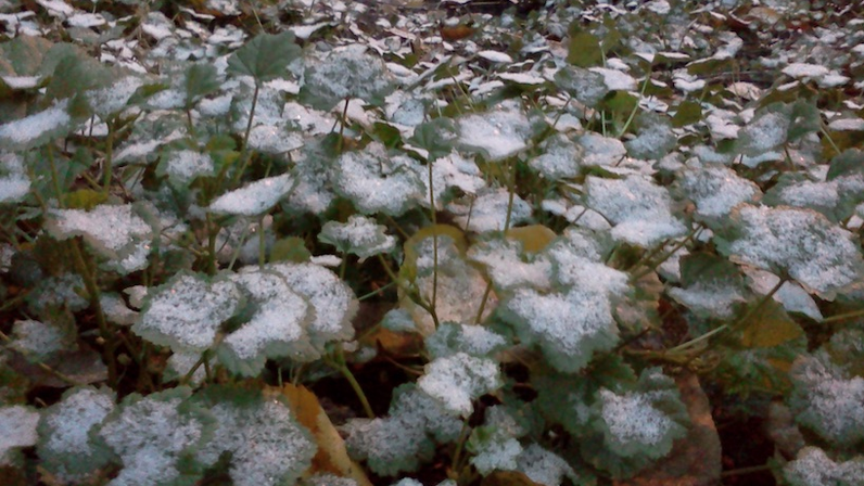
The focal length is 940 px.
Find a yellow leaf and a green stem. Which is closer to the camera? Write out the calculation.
Yellow leaf: at (532, 237), depth ≈ 48.5 cm
Green stem: at (97, 309), depth ≈ 40.5 cm
Comparison: 40.5 < 48.5
Answer: green stem
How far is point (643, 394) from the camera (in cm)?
40.2
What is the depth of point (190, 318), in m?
0.347
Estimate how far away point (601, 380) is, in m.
0.406
